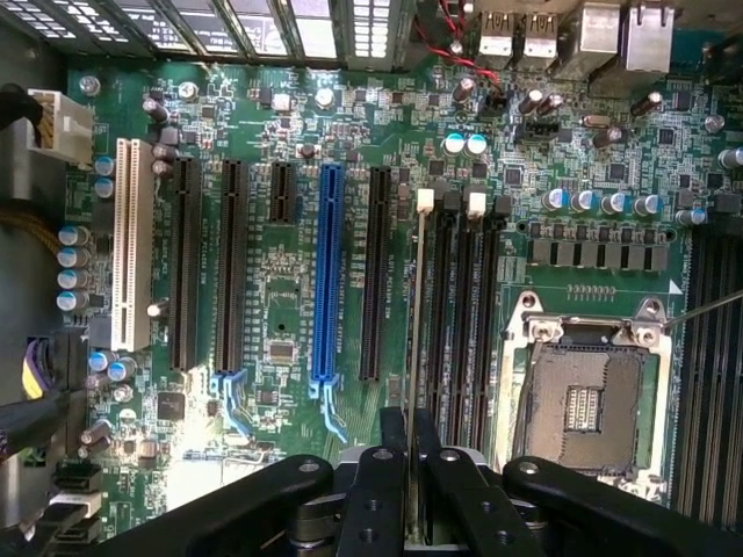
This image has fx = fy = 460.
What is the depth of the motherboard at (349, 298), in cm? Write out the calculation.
Real size ≈ 26.7 cm
Opposite edges: (64, 297), (685, 301)
Size in the image = √((685 - 64)² + (301 - 297)²) = 621 px
Depth = focal length × real size / size in the image = 460 × 26.7 / 621 = 19.8 cm
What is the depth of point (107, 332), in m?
0.19
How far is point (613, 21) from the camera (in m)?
0.17
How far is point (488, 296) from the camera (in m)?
0.20
